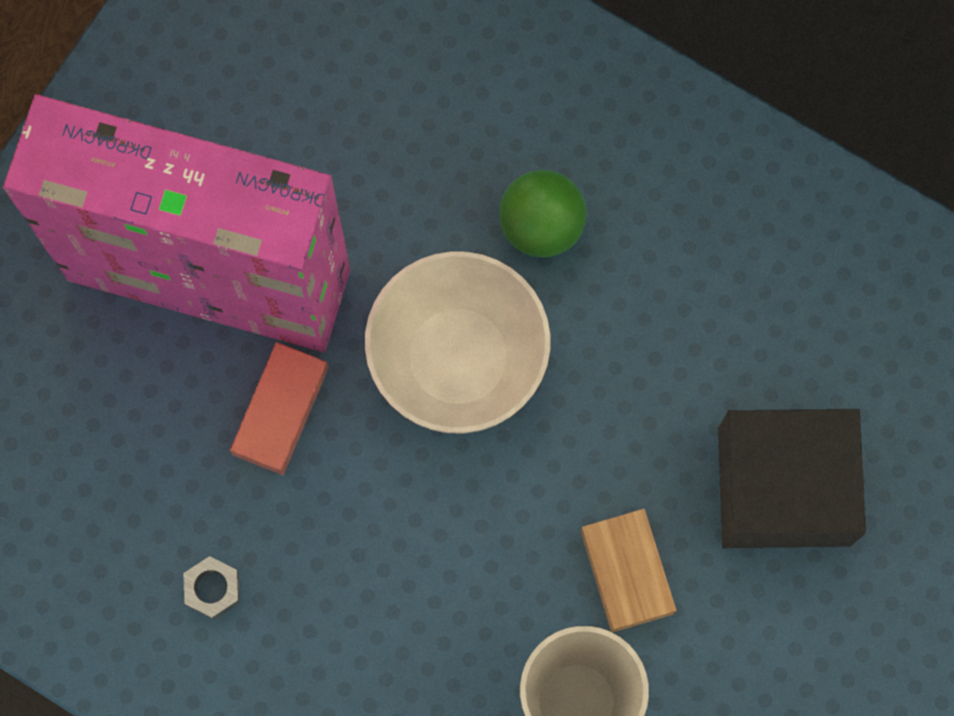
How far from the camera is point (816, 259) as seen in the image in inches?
56.49

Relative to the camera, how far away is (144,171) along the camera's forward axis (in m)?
1.233

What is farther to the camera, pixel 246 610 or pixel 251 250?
pixel 246 610

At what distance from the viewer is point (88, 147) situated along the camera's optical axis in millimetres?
1236

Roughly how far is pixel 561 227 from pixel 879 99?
0.552 meters

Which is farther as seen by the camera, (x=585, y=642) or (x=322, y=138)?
(x=322, y=138)

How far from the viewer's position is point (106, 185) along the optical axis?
48.47 inches

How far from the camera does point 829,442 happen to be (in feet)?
4.425

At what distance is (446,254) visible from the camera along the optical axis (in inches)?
54.59

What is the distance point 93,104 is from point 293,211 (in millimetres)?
283

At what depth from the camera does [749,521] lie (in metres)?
1.338

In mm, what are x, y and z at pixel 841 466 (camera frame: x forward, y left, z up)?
(1346, -216, -64)

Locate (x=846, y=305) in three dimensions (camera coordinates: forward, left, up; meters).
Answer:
(1.428, -0.233, 0.033)

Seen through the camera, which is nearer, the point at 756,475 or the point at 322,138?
the point at 756,475

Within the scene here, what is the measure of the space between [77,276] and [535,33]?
1.091 ft

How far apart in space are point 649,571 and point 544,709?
10.5 centimetres

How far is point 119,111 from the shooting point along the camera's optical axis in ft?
4.773
